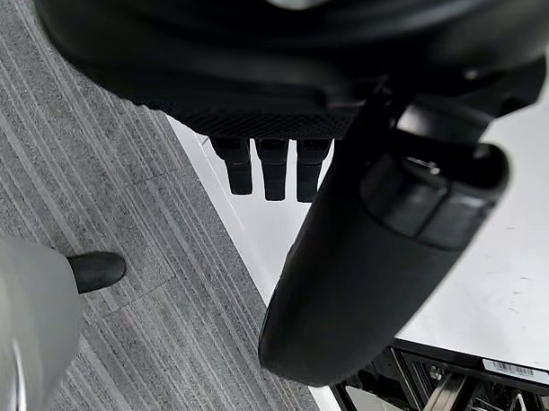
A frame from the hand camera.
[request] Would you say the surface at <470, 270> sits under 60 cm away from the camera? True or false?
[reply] true
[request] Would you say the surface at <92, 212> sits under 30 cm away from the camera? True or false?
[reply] false
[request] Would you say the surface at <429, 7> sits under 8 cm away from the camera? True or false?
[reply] true
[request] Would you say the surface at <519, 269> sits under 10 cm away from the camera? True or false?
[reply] false
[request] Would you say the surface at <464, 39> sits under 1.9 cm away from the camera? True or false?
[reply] false
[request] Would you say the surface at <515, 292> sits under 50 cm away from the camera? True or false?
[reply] true
